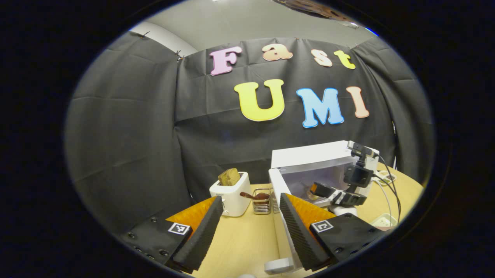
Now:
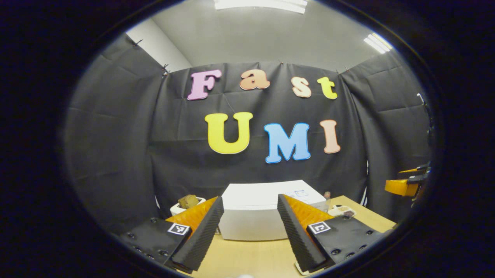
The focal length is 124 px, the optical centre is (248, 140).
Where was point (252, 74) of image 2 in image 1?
[272, 47]
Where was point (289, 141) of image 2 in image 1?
[322, 105]
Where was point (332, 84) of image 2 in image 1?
[347, 56]
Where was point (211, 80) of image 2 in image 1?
[233, 55]
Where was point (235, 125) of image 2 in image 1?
[267, 92]
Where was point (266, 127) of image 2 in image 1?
[298, 91]
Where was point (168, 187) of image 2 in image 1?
[200, 168]
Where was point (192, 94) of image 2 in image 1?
[215, 69]
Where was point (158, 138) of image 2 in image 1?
[184, 116]
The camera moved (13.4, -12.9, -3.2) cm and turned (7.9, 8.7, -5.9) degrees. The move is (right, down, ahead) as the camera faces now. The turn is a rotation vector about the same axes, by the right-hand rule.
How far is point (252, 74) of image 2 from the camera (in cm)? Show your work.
In image 1: (272, 47)
Lens distortion: too large to triangulate
Depth by eye ~ 100.1 cm
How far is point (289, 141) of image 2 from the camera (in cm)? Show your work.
In image 1: (322, 105)
Lens distortion: too large to triangulate
Depth by eye ~ 88.9 cm
